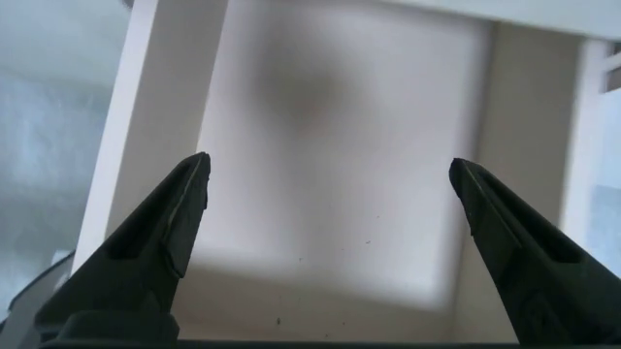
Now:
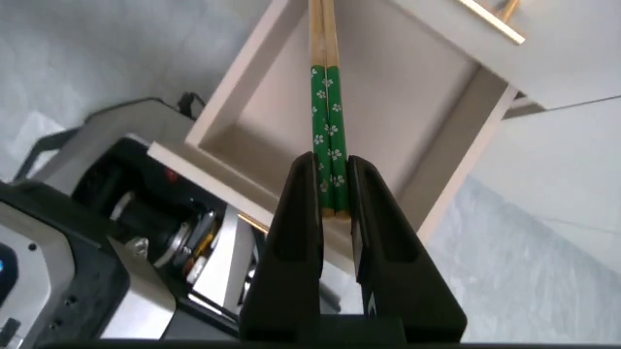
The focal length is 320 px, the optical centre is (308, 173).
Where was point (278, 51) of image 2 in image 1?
[192, 136]
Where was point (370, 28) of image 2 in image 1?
[310, 51]
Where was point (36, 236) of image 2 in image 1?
out of view
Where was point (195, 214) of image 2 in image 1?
out of view
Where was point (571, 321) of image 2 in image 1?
out of view
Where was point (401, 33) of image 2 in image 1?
[357, 39]
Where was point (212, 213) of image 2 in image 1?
out of view
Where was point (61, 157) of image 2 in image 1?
out of view
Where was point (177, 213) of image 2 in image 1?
out of view
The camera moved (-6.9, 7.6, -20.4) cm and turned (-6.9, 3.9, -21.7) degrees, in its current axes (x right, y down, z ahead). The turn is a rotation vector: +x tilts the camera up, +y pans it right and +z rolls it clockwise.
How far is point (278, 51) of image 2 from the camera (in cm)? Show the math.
In image 1: (192, 136)
Lens distortion: small
Without the rotation = (192, 136) rotated by (6.9, -3.9, 21.7) degrees = (194, 48)
Disparity in x = 194 − 278 = -84 px
Pixels from centre = 194 − 308 = -114 px
Depth = (focal length × move right − pixels from centre × move ahead) / disparity = (320 × (-6.9) − (-114) × (-20.4)) / (-84) = (-2208 − 2325.6) / (-84) = -4533.6 / (-84) = 54.0 cm
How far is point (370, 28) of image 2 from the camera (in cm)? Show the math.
In image 1: (310, 51)
Lens distortion: small
Without the rotation = (310, 51) rotated by (6.9, -3.9, 21.7) degrees = (343, 12)
Disparity in x = 343 − 370 = -27 px
Pixels from centre = 343 − 308 = 35 px
Depth = (focal length × move right − pixels from centre × move ahead) / disparity = (320 × (-6.9) − 35 × (-20.4)) / (-27) = (-2208 − (-714)) / (-27) = -1494 / (-27) = 55.3 cm
